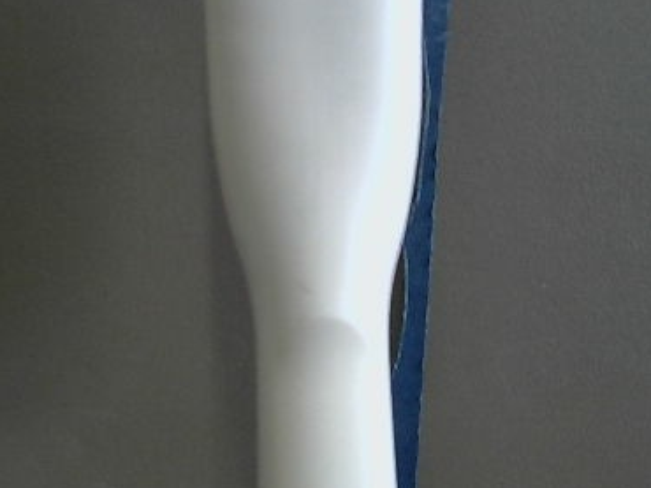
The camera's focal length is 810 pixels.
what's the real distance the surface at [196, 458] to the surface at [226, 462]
1.0 cm

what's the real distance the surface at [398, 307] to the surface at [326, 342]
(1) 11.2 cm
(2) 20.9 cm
1

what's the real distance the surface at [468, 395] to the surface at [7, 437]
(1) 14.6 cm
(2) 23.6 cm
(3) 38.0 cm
1

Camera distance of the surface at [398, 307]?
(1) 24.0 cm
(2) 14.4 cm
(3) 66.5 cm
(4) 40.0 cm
1

